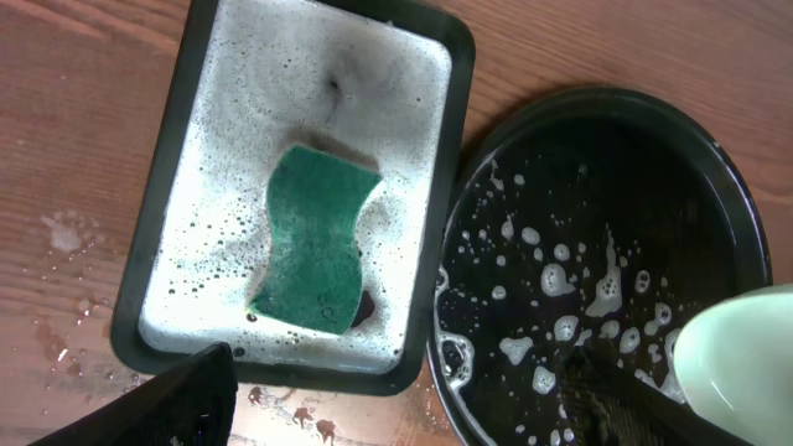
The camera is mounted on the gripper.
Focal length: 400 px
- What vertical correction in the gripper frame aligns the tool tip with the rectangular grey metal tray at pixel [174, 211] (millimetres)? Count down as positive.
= 34
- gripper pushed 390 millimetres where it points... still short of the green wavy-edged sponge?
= no
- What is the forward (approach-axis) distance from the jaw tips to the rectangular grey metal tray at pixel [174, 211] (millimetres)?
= 163
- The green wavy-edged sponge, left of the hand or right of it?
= left
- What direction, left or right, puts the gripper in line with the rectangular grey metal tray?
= left
